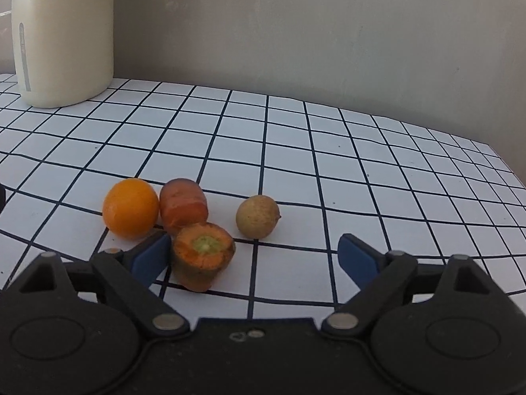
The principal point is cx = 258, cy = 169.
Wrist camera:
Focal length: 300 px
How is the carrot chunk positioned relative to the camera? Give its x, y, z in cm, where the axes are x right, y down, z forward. (-4.1, 2.1, 16.3)
